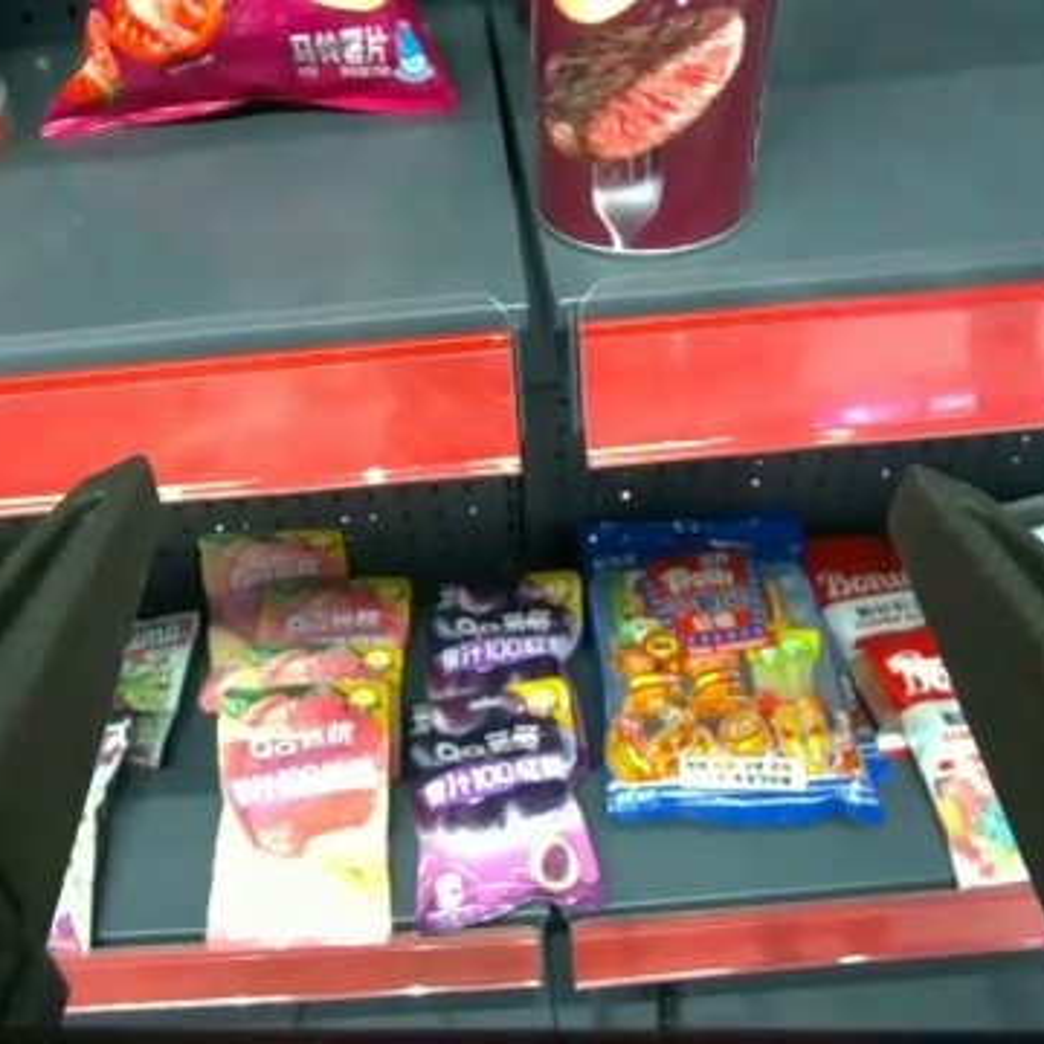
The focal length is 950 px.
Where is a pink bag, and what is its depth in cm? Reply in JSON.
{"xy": [187, 59], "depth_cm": 36.5}
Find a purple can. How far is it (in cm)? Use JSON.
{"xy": [651, 62], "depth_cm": 24.1}
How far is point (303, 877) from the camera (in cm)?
57.0
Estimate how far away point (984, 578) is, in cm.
10.3
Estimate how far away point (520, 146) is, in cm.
34.3
